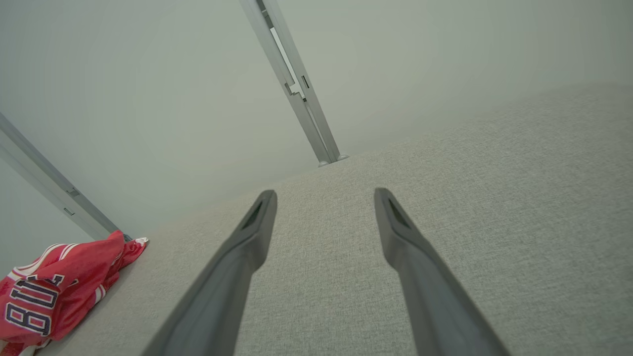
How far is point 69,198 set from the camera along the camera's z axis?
34.79 inches

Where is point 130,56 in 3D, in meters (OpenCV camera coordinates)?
(-0.529, -0.343, 0.670)

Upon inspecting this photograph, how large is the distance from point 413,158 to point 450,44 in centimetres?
41.0

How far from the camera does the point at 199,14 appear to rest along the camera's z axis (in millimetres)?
603

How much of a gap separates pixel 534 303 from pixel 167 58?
864 mm

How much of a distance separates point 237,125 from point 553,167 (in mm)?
721

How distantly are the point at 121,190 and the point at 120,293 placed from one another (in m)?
0.72

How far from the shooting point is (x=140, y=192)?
0.93m

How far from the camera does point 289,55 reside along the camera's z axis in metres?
0.64

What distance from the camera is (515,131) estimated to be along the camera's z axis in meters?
0.32

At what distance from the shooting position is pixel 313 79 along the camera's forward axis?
662 millimetres

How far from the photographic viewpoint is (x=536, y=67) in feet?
1.92

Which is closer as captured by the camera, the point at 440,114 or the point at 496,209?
the point at 496,209

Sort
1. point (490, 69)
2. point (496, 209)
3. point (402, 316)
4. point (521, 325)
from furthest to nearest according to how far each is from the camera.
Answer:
point (490, 69)
point (496, 209)
point (402, 316)
point (521, 325)

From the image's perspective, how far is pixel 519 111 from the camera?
1.201ft

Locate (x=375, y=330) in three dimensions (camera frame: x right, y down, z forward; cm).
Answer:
(4.6, 12.1, 19.1)

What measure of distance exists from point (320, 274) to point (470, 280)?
13.4cm

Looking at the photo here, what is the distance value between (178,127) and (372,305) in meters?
0.80

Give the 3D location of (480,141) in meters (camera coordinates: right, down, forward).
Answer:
(0.225, -0.050, 0.334)

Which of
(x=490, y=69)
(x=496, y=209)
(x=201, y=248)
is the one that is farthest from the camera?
(x=490, y=69)

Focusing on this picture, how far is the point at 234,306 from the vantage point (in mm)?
66

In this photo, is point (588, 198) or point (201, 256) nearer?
point (588, 198)

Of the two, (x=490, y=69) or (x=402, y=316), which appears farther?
(x=490, y=69)
